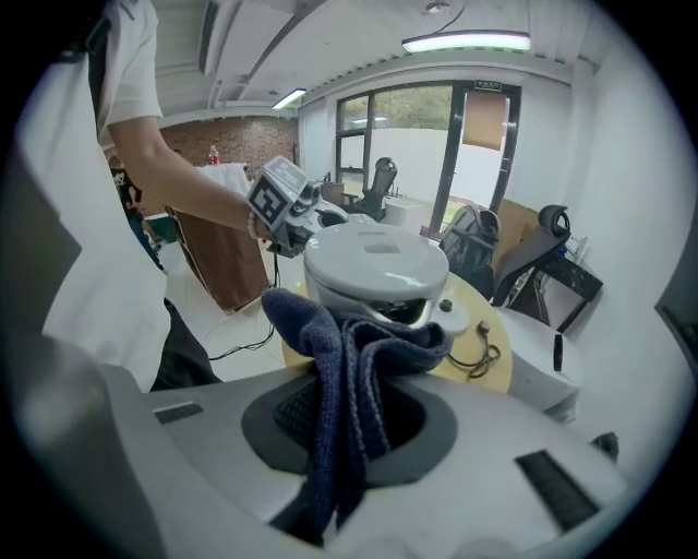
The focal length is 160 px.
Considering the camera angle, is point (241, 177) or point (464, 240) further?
point (464, 240)

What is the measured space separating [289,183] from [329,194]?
2503 mm

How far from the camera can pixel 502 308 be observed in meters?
0.77

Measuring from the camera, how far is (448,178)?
2045 millimetres

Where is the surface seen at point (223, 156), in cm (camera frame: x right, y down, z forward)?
(-285.2, -265.3, 262.7)

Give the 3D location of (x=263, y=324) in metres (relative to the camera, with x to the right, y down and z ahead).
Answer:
(-0.658, 0.374, 1.127)

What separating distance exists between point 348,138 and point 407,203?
212.3 cm

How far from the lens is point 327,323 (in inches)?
3.69

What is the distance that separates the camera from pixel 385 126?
2.30 m

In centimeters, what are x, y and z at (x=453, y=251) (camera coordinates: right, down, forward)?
(63.7, -14.7, 91.9)

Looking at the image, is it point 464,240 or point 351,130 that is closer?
point 464,240

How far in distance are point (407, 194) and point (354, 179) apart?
1291 millimetres

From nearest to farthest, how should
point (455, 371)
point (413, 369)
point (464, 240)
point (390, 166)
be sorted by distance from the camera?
point (413, 369)
point (455, 371)
point (464, 240)
point (390, 166)

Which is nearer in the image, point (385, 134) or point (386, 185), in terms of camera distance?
point (386, 185)

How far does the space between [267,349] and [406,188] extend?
304.6cm

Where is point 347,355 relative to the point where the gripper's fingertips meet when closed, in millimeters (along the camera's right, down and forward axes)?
(5, -12, -28)

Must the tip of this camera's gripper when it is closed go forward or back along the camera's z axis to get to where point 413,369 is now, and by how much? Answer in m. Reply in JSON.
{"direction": "back", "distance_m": 0.025}

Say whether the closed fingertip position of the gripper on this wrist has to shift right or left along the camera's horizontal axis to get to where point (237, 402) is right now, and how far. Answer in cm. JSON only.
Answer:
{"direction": "left", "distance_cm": 3.3}

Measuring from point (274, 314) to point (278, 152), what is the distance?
4856 mm

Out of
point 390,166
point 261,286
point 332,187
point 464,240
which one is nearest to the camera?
point 464,240

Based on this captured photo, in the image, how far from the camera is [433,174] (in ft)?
7.19

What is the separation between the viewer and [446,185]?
83.20 inches

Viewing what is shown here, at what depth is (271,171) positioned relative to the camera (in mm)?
178

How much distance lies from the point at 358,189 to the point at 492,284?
322.7cm

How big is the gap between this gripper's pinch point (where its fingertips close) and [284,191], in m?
0.19

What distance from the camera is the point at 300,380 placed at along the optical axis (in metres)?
0.07

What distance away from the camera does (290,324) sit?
0.10 metres
